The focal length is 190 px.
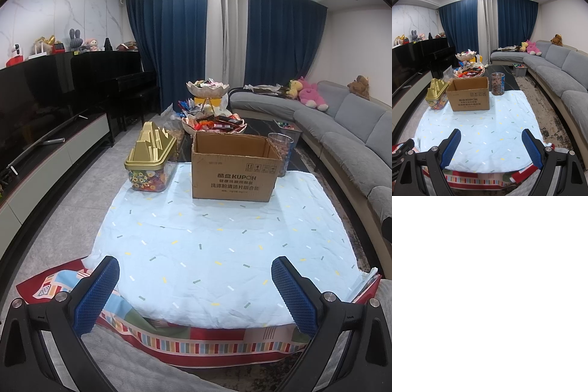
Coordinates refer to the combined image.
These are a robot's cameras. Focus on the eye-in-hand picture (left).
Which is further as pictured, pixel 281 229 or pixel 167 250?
pixel 281 229

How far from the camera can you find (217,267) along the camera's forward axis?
37.5 centimetres

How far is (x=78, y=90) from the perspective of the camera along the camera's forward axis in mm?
1407

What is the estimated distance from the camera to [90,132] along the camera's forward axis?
139.5 centimetres

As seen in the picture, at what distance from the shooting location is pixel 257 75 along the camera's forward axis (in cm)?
225.6

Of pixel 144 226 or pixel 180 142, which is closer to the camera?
pixel 144 226

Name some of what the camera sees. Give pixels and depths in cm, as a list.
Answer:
- gold lid (150, 161): 50.8 cm
- open cardboard box (235, 167): 46.1 cm
- pale blue cloth (222, 241): 42.8 cm

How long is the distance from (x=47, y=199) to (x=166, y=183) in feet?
3.371

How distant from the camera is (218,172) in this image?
47.5cm

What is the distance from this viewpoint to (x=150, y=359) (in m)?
0.189

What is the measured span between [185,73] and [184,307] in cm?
281.8

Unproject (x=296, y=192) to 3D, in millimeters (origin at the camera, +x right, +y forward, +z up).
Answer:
(345, 568, 14)

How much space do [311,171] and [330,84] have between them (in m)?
1.813

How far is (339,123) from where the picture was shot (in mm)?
1548

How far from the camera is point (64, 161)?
3.692 ft

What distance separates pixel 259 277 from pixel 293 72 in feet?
9.953

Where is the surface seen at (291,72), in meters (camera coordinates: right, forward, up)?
(1.453, 2.101, 1.904)

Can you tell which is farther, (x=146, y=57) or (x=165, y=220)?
(x=146, y=57)
